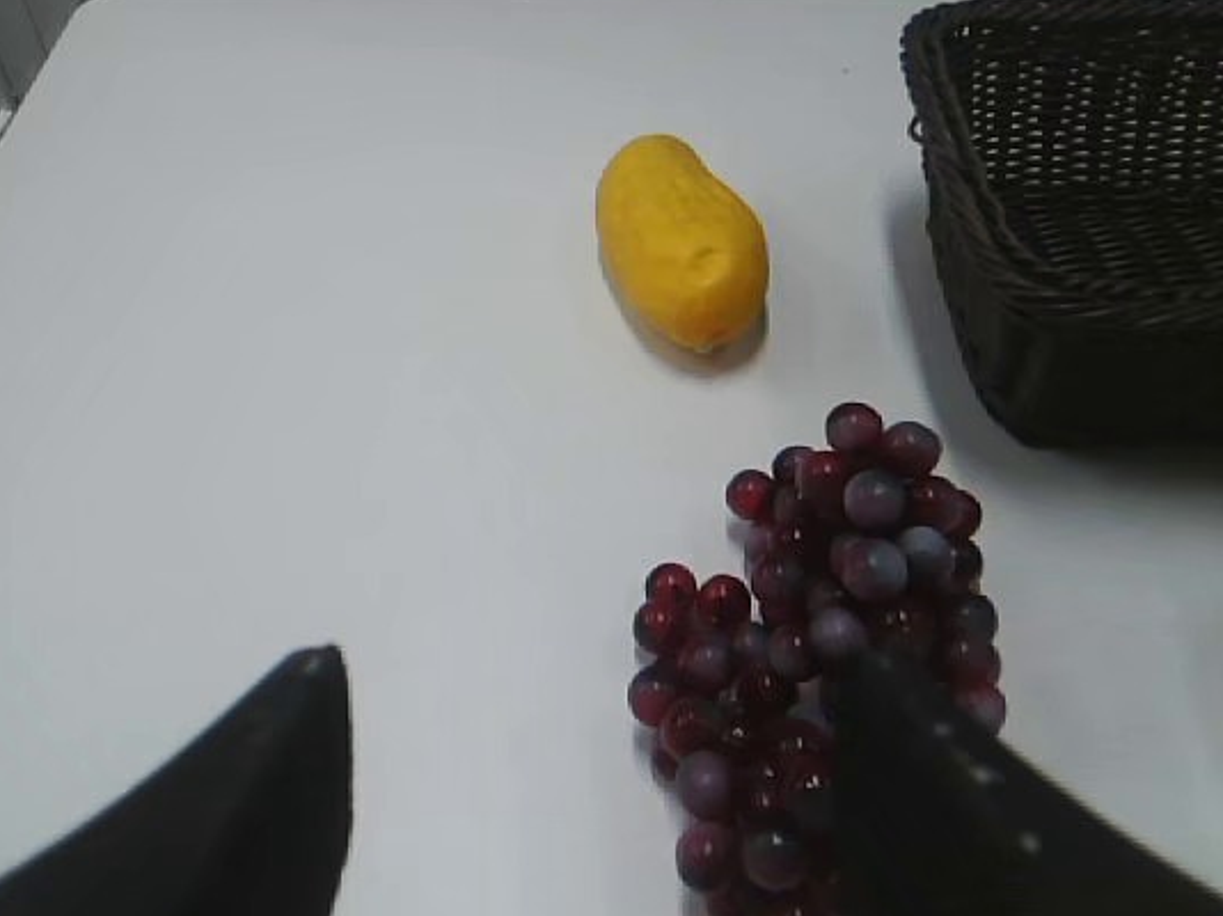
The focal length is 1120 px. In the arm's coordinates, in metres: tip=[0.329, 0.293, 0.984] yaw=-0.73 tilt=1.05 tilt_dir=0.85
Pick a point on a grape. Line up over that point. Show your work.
Grape: pixel (706, 772)
Spot straight below the gripper: below the picture
Offset right in the picture ≈ 0.035 m
Offset up in the picture ≈ 0.077 m
Picture right, in the arm's axes = (cos(yaw), sin(yaw)) = (cos(-0.73), sin(-0.73)) = (0.745, -0.667)
Picture up, in the arm's axes = (-sin(yaw), cos(yaw)) = (0.667, 0.745)
Move = offset right · picture right + offset up · picture up = 0.035 · (0.745, -0.667) + 0.077 · (0.667, 0.745) = (0.077, 0.034) m
Goal = tip + move = (0.329, 0.293) + (0.077, 0.034) = (0.406, 0.327) m
Distance to move = √(0.077² + 0.034²) = 0.084 m
Lined up before the move (within 0.02 m)? 0.084 ≥ 0.02, so no
